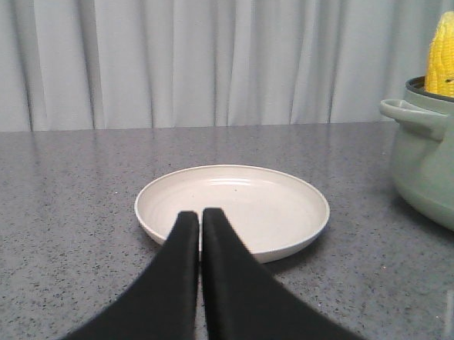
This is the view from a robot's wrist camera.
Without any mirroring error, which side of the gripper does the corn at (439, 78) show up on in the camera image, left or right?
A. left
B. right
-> B
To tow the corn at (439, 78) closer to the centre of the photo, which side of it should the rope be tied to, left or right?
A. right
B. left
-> B
